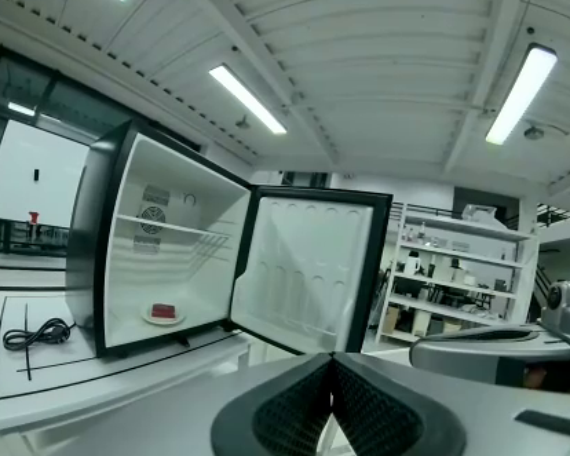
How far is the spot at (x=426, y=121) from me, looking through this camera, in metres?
It's about 2.051 metres away.

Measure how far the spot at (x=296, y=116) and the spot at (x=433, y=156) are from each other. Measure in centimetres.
approx 212.4 centimetres

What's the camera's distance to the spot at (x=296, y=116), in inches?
The camera is 101.8 inches from the spot at (x=296, y=116).

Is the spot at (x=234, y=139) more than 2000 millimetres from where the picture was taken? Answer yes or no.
yes

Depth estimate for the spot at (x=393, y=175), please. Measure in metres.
The depth is 3.220 metres.

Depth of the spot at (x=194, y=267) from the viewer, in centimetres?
Maybe 74.2 centimetres.

